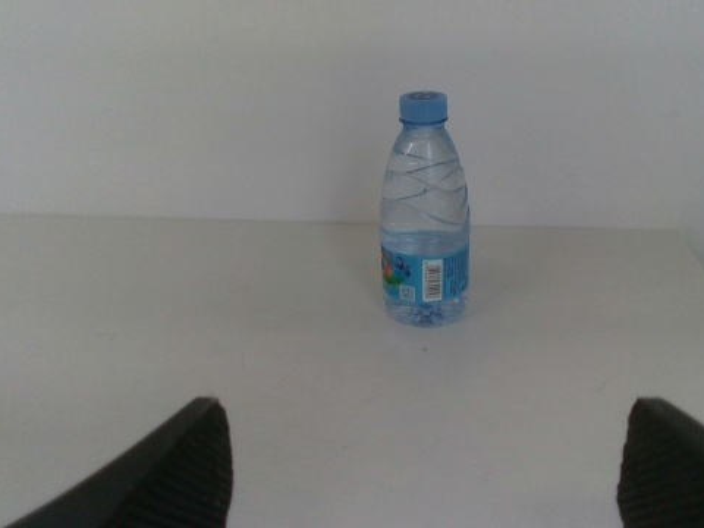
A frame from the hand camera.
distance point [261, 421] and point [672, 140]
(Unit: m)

The distance is about 0.441 m.

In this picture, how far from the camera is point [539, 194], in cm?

Maybe 63.2 cm.

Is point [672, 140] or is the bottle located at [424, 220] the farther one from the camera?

Point [672, 140] is the more distant one.

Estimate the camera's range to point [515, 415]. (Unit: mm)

Roughly 404 mm.

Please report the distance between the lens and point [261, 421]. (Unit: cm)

41.1 cm.

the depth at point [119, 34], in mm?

Maybe 619 mm.

